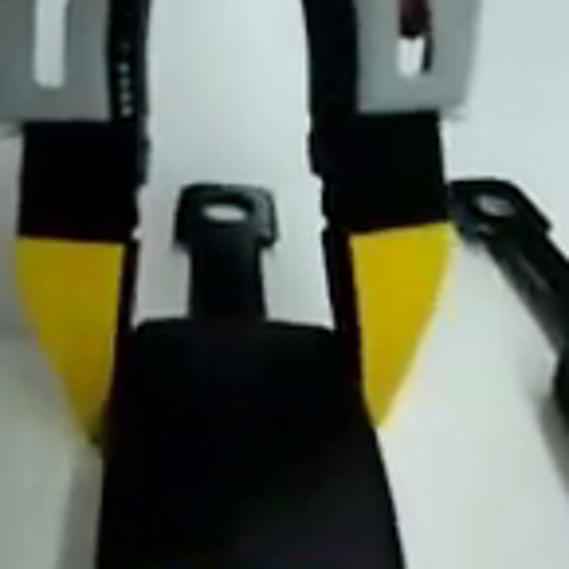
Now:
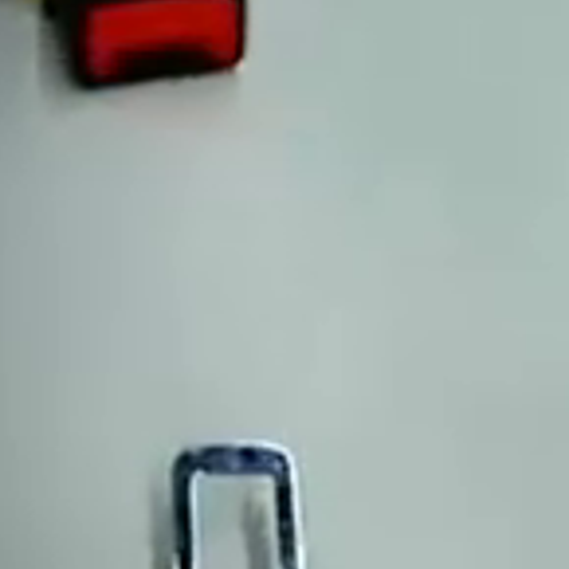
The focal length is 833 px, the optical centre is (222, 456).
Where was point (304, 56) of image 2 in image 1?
out of view
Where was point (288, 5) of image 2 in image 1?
out of view
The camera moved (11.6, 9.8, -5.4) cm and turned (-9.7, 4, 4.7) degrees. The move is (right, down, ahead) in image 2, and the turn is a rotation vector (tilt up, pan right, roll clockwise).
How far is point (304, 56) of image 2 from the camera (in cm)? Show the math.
Same point in image 1: out of view, so can't triangulate
Depth by eye ≈ 24.2 cm
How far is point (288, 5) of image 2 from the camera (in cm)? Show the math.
Same point in image 1: out of view, so can't triangulate
Depth by eye ≈ 25.9 cm
